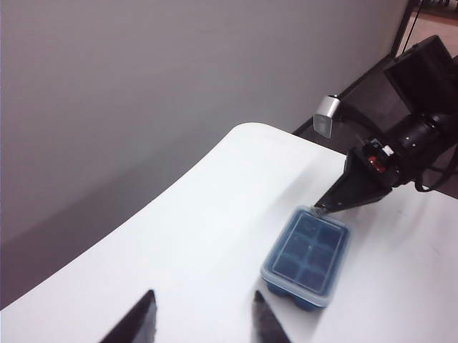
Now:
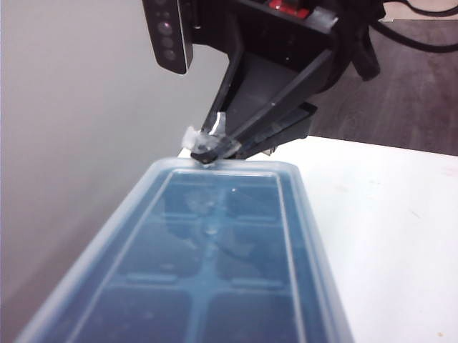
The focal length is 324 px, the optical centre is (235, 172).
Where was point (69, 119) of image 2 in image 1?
[119, 82]
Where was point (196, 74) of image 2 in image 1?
[239, 71]
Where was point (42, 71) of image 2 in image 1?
[109, 31]
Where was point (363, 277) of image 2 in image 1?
[383, 295]
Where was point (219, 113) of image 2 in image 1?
moved
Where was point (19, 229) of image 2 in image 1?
[47, 172]
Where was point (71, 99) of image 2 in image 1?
[126, 64]
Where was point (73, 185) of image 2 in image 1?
[104, 145]
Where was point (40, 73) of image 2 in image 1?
[106, 32]
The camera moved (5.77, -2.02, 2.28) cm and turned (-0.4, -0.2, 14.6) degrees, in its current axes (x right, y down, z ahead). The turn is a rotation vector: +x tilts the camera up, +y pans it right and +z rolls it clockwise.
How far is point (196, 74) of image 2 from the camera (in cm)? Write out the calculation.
Match in image 1: (239, 71)
Lens distortion: small
Corrected for the turn = (239, 71) rotated by (0.4, 0.2, -14.6) degrees = (214, 71)
Parallax in x = 214 - 196 = 18 px
Pixels from centre = 214 - 235 = -21 px
Depth = (focal length · move right - pixels from centre · move ahead) / parallax = (324 · 5.77 - (-21) · 2.28) / 18 = (1869.48 - (-47.88)) / 18 = 1917.36 / 18 = 106.5 cm
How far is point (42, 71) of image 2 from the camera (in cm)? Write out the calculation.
Match in image 1: (109, 31)
Lens distortion: small
Corrected for the turn = (109, 31) rotated by (0.4, 0.2, -14.6) degrees = (78, 65)
Parallax in x = 78 - 42 = 36 px
Pixels from centre = 78 - 235 = -157 px
Depth = (focal length · move right - pixels from centre · move ahead) / parallax = (324 · 5.77 - (-157) · 2.28) / 36 = (1869.48 - (-357.96)) / 36 = 2227.44 / 36 = 61.9 cm
